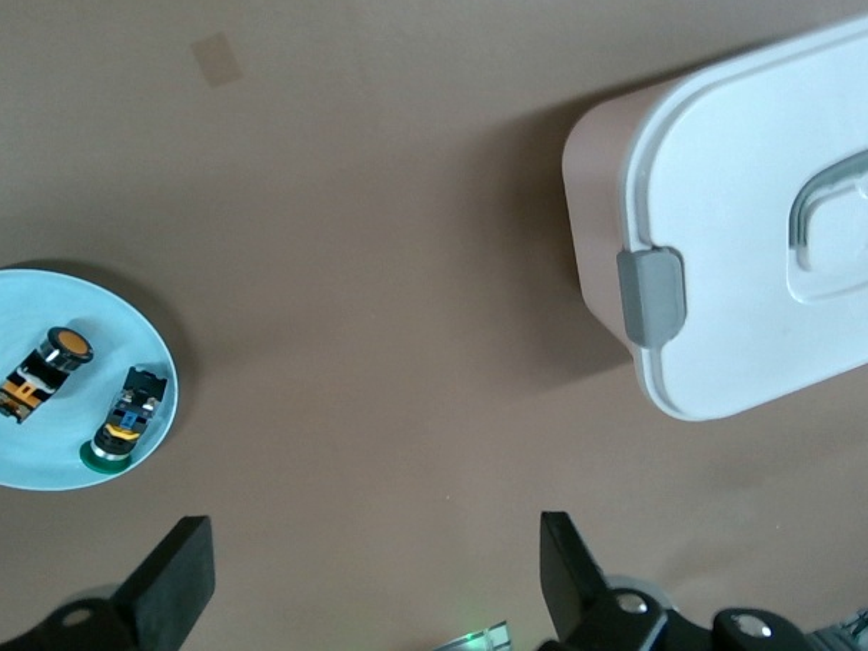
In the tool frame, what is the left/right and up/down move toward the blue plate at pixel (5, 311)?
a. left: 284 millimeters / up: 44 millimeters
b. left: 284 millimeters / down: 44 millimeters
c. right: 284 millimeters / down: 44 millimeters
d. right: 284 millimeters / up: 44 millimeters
a
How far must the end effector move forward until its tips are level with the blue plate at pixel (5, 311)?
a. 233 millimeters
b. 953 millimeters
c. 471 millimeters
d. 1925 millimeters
a
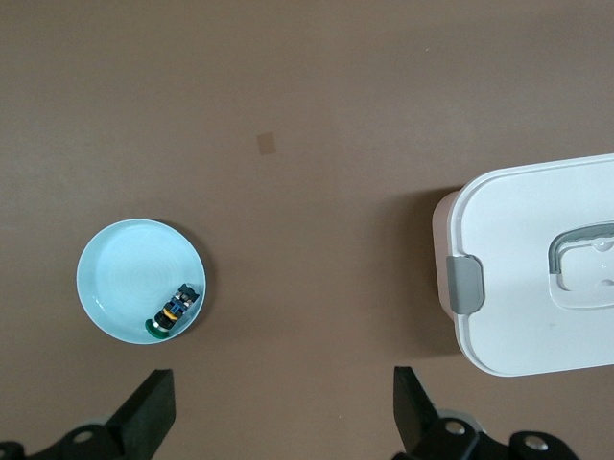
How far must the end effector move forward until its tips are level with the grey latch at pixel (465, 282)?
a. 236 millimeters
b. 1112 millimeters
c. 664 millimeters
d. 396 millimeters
a
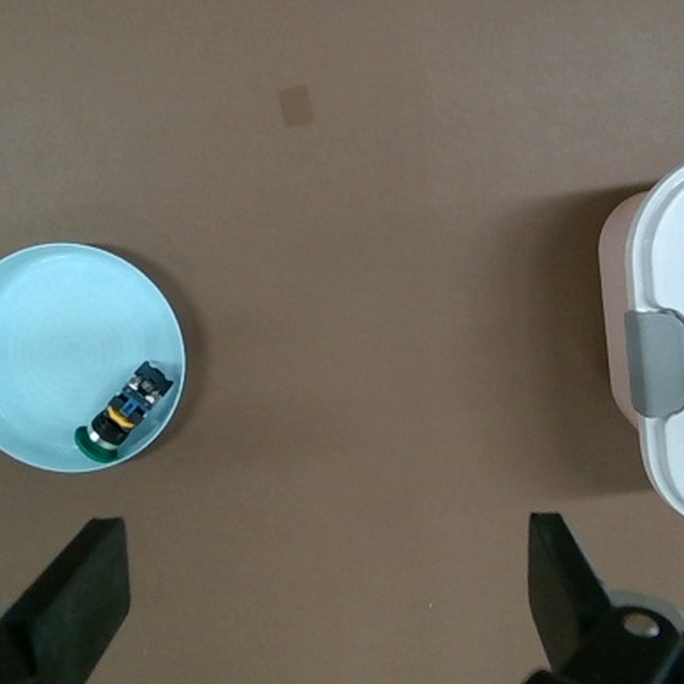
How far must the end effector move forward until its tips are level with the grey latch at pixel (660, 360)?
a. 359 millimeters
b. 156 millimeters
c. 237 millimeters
c
